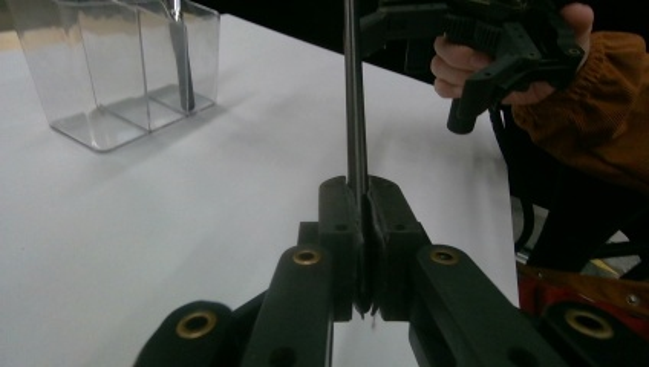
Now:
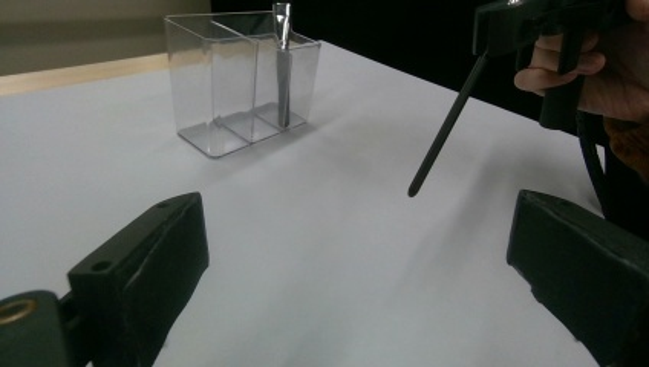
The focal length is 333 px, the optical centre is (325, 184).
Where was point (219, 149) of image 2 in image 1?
[109, 141]
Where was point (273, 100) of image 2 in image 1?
[171, 81]
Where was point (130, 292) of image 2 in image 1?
on the gripper
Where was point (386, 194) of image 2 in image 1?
[308, 176]
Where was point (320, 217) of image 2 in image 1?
[238, 208]
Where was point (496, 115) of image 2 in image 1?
[409, 87]
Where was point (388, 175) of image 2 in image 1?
[308, 155]
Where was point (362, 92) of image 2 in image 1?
[275, 69]
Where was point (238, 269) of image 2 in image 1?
[142, 281]
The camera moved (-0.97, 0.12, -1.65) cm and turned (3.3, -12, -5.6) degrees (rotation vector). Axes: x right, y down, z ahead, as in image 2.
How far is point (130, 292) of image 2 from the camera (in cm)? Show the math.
Same point in image 1: it moves with the camera, so can't triangulate
Estimated depth ≈ 6.0 cm
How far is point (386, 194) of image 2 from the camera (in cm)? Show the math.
Same point in image 1: (308, 176)
Lens distortion: small
With the camera's turn undone = (308, 176) rotated by (-3.3, 12, 5.6) degrees = (378, 197)
Parallax in x = 378 - 386 = -8 px, too small to triangulate
Estimated depth ≈ 28.9 cm
